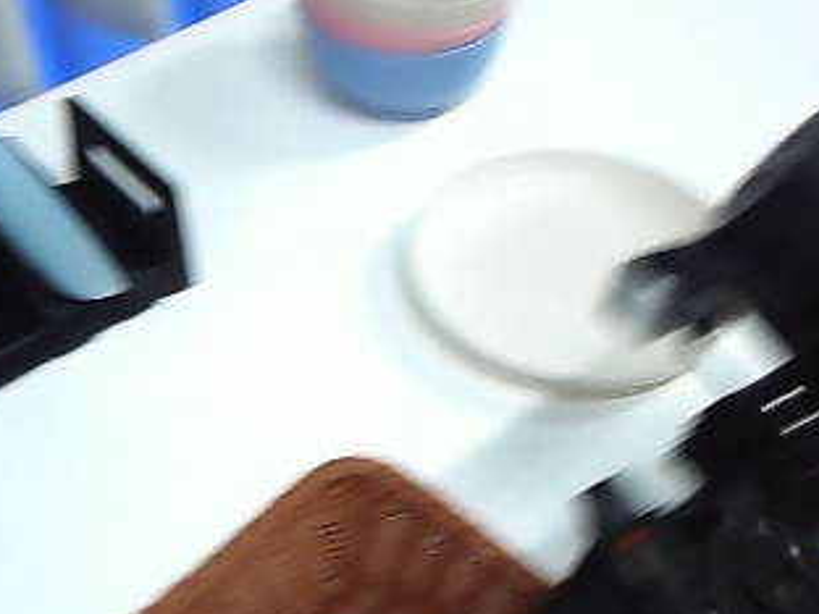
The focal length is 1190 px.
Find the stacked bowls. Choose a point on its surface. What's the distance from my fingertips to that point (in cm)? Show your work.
Where the fingertips would meet: pixel (316, 554), depth ≈ 13.3 cm
Stacked bowls: pixel (408, 3), depth ≈ 75.8 cm
Ahead = object depth - fingertip depth = 75.8 - 13.3 = 62.5 cm
Right of the fingertips ≈ 5.8 cm
Down from the fingertips ≈ -22.4 cm
Total distance = √(ahead² + right² + down²) = √(62.5² + 5.8² + (-22.4)²) = 66.6 cm
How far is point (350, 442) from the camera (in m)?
0.661
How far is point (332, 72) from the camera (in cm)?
83.9
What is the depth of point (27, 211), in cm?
59.7
